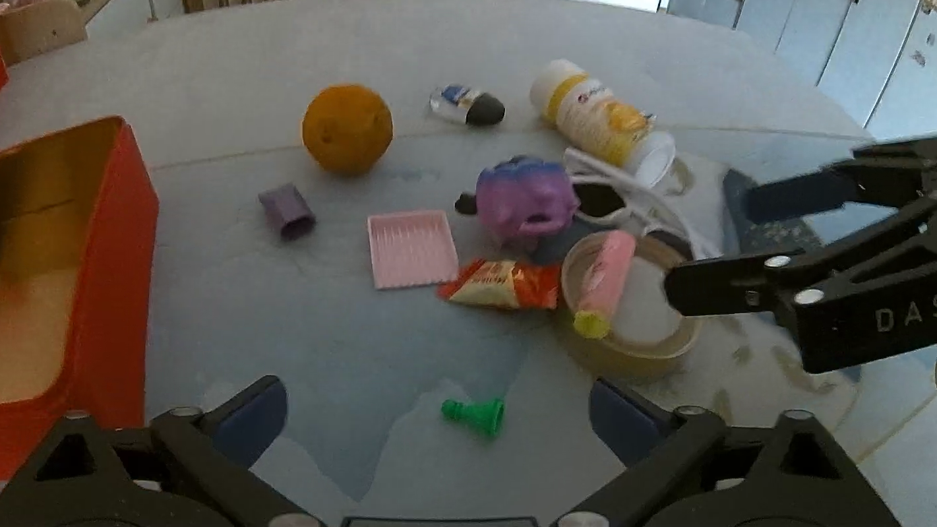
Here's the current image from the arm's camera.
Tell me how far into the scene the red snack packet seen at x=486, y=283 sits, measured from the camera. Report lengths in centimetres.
22.9 cm
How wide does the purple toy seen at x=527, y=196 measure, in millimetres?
49 mm
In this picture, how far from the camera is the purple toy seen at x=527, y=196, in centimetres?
23.1 cm
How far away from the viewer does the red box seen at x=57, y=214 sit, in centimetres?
25.3 cm
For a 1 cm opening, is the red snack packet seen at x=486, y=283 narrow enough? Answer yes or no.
no
